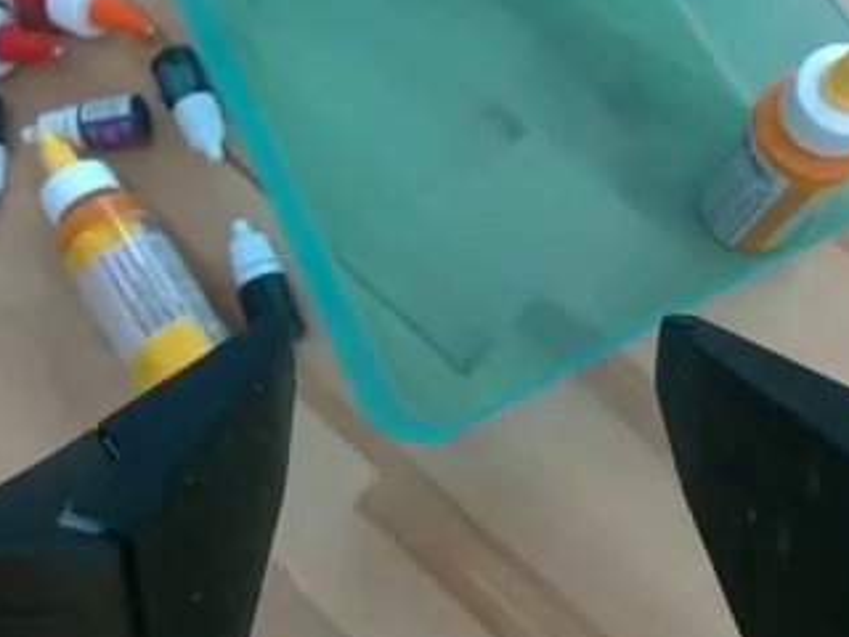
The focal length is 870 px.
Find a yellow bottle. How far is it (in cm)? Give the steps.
Location: (147, 303)
Edges: (73, 273), (157, 227)
Apparent span = sqrt((157 - 73)**2 + (273 - 227)**2) = 96 px
Physical span ~ 3.2 cm
Depth = focal length * physical span / apparent span = 870 * 3.2 / 96 = 29.0 cm
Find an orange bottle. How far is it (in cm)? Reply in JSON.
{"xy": [826, 112], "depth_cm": 22.4}
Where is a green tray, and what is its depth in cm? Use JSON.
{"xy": [497, 35], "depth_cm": 34.5}
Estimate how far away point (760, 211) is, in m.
0.27
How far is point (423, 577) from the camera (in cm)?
28.3
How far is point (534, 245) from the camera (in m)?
0.32
